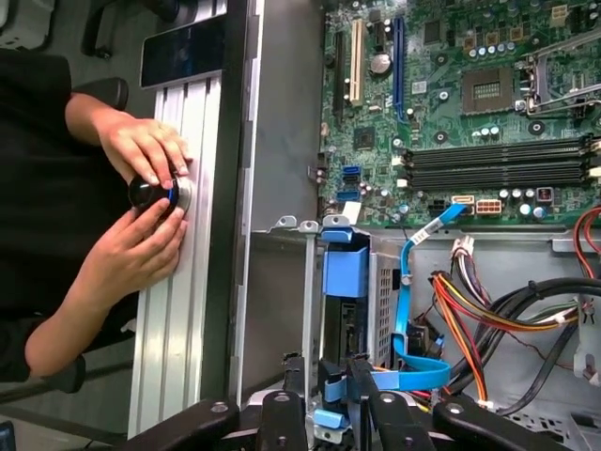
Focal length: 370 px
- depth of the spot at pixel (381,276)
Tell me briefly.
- From where the picture was taken, the spot at pixel (381,276) is about 23.8 cm away.
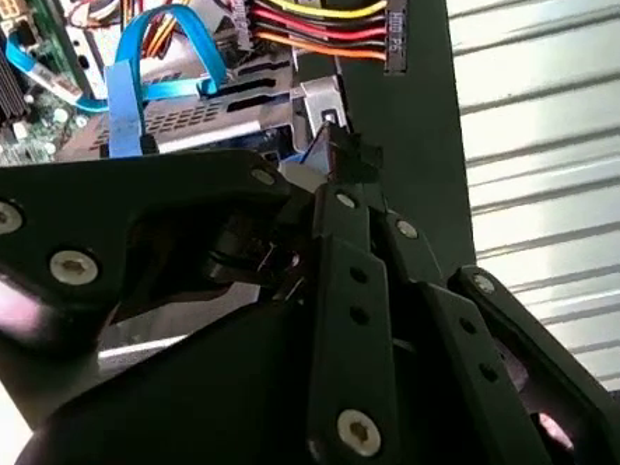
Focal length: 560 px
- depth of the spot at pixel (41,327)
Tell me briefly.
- From where the picture was taken, the spot at pixel (41,327) is about 6.7 cm away.
